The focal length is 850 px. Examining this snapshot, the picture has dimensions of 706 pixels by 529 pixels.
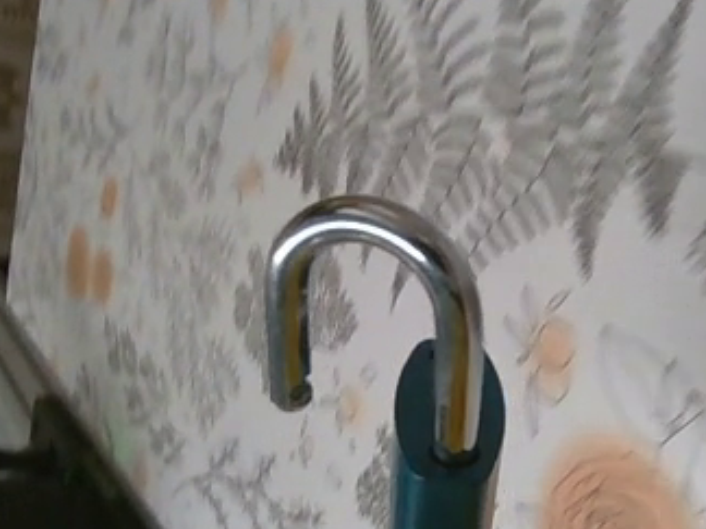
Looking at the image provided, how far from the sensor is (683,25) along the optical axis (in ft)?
0.519

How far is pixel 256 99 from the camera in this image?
301mm

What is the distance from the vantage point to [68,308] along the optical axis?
1.536 feet

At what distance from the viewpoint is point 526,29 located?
193 mm

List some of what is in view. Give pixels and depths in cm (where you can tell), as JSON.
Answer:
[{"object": "padlock", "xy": [439, 490], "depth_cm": 8.1}, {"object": "silver shackle", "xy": [373, 251]}]

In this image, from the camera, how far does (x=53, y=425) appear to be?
0.452 m

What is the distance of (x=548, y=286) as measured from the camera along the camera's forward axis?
18.2cm

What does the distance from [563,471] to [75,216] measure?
35.7cm

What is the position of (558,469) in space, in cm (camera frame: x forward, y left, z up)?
(17.6, -4.4, -4.3)

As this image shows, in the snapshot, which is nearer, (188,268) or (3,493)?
(188,268)

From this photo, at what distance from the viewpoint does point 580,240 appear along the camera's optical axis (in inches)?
6.89

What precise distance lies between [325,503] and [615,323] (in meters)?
0.119

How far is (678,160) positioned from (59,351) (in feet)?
1.304

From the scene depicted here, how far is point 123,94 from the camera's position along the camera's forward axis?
0.415 meters

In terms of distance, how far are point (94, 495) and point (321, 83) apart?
0.234m

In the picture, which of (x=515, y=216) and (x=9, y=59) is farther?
(x=9, y=59)

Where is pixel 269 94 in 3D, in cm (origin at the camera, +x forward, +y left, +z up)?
(29.3, 2.8, 5.7)

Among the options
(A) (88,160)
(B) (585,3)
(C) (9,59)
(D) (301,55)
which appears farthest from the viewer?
(C) (9,59)
